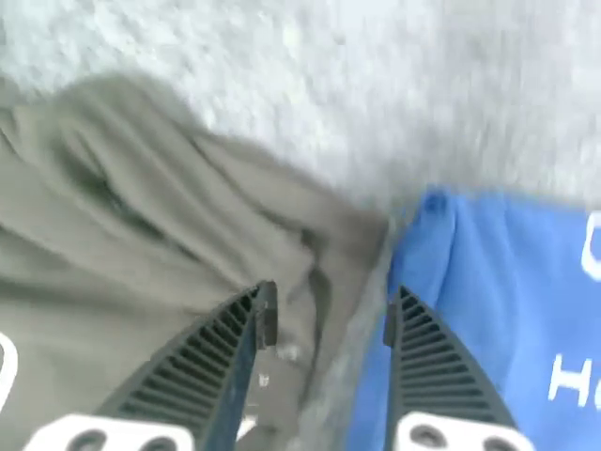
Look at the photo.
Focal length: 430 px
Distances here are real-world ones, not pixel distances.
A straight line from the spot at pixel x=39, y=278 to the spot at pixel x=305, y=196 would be 12.2 centimeters long.
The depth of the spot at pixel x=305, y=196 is 19.8 centimeters.
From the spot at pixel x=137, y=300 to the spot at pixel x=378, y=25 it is 16.5 centimeters.
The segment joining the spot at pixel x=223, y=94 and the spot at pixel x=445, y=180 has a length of 11.2 centimeters.
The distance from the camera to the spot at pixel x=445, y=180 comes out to 20.6 centimeters.
